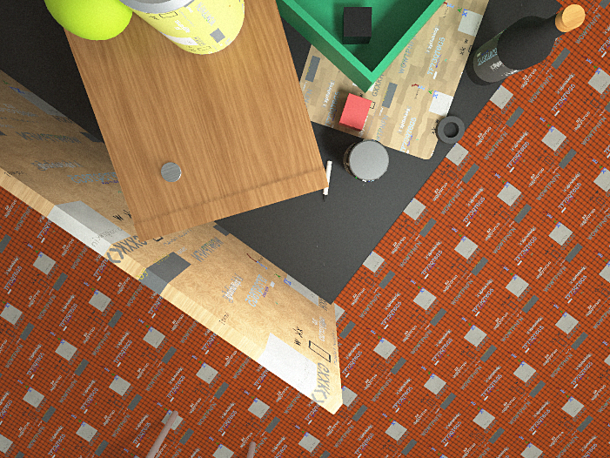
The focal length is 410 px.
Between the coin at (170,171) and the spot at (50,30), the distance is 0.710m.
Between the spot at (357,287) and the block at (355,112), the distance is 1.088m.
Between the spot at (108,408) and the jar at (366,160), the distance is 1.806m.
Between the spot at (388,147) and the spot at (582,134), the distance is 1.236m.
Between the spot at (208,214) and the spot at (373,205), the distance is 0.551m.
Seen from the camera, the coin at (170,171) lies at a depth of 0.375m.
In this image, the depth of the spot at (357,287) is roughly 1.764m.
